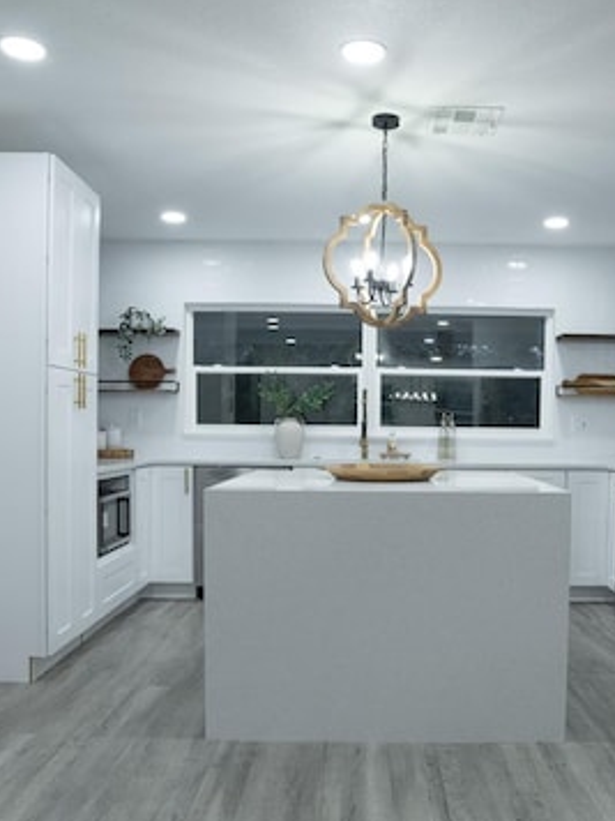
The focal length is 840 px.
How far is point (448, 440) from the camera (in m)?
6.18
